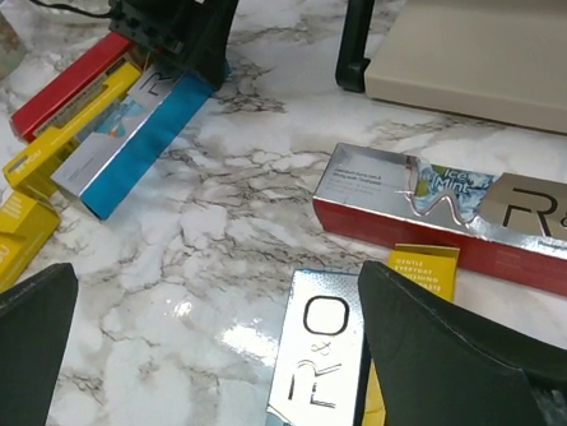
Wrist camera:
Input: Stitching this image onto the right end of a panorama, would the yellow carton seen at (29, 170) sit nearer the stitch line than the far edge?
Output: yes
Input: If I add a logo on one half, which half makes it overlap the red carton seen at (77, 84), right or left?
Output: left
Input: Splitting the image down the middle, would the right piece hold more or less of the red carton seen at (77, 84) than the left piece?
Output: less
